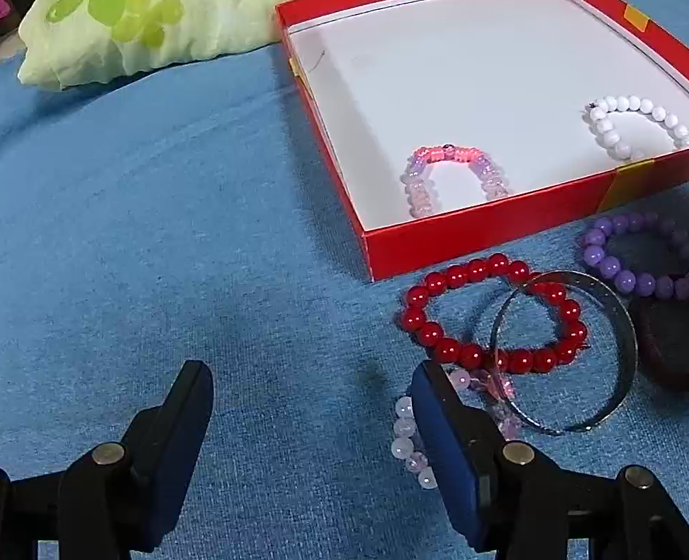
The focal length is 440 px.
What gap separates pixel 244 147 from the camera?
0.251 metres

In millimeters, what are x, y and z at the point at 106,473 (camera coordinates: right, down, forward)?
(-44, 37, 68)

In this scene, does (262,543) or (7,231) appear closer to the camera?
(262,543)

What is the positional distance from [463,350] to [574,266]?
2.55 inches

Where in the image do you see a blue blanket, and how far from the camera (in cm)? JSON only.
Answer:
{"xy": [137, 254], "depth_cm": 21.8}

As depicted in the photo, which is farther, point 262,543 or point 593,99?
point 593,99

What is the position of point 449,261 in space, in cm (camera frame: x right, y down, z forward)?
(4.5, -0.7, 18.2)

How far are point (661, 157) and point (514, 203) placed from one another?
0.275 ft

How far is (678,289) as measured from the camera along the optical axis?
0.139 m

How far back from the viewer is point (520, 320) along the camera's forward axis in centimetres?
16.2

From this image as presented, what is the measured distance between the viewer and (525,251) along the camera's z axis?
178mm

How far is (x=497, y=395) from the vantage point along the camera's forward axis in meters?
0.147

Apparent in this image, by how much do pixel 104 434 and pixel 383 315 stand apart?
0.438 feet

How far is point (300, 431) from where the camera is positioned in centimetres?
15.5

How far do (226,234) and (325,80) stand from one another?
13.1 cm

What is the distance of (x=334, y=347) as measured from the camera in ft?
0.563

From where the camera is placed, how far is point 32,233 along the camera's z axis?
0.252 m

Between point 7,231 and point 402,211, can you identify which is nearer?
point 402,211
